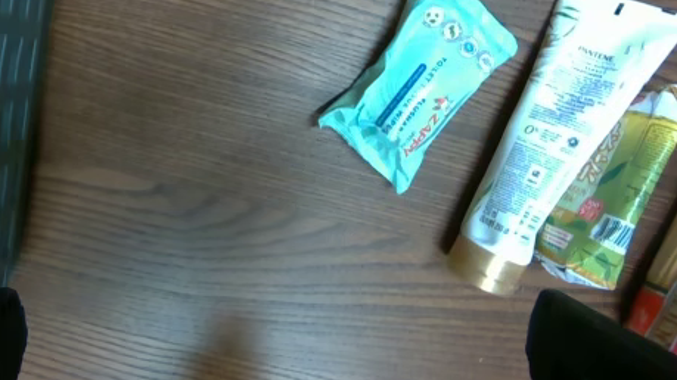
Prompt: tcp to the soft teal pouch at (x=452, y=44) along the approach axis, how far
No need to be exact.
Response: ~23 cm.

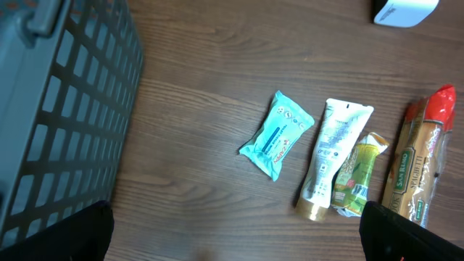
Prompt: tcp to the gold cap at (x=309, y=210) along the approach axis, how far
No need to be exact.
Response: ~20 cm.

